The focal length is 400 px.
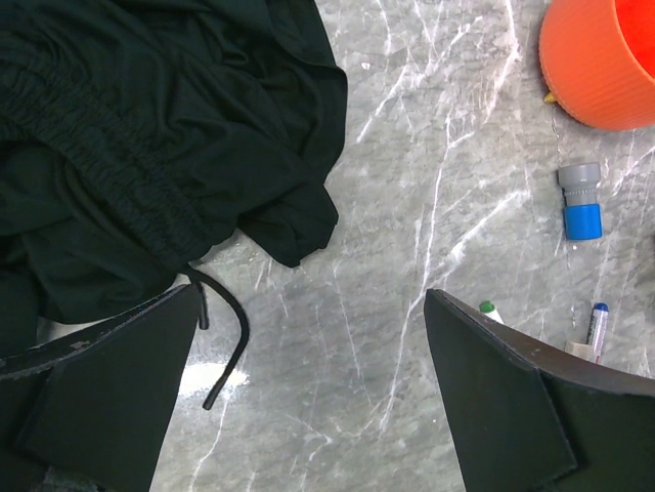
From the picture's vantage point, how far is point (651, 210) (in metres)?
0.393

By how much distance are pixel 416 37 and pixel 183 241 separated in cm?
26.6

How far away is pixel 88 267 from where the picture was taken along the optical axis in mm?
262

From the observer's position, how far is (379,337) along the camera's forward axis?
341 millimetres

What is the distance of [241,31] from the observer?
29.0cm

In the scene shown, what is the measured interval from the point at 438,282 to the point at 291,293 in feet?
0.425

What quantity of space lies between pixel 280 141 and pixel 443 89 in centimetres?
17.3

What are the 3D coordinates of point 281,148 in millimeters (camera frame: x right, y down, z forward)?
(-29, -67, 267)

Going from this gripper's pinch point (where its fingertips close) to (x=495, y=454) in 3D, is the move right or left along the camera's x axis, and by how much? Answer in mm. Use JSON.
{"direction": "right", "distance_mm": 44}

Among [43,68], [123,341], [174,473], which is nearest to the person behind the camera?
[123,341]

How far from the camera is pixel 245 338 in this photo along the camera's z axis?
319 mm

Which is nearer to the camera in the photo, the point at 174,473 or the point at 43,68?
the point at 43,68

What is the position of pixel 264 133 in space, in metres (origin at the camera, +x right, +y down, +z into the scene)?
(-0.041, -0.077, 0.270)

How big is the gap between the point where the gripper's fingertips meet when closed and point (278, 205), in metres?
0.137

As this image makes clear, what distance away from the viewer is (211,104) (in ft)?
0.876

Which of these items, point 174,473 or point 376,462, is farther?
point 376,462

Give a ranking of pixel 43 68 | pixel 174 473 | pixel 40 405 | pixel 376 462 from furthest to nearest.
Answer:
1. pixel 376 462
2. pixel 174 473
3. pixel 43 68
4. pixel 40 405

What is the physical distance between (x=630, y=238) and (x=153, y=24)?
1.518ft

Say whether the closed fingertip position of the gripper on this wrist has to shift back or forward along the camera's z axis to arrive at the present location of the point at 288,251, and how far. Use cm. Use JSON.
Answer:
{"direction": "forward", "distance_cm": 13.9}

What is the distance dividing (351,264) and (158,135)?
0.176 m

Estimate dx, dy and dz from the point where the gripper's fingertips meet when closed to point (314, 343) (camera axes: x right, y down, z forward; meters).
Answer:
(-0.004, 0.061, 0.182)

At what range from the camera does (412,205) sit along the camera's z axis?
348 mm

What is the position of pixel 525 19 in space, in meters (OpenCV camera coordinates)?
(0.187, -0.214, 0.371)

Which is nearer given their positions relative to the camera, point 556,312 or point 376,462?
point 376,462

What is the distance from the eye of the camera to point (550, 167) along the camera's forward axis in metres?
0.373

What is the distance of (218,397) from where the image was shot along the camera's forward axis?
1.041 ft

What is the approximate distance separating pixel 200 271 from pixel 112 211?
8.0cm
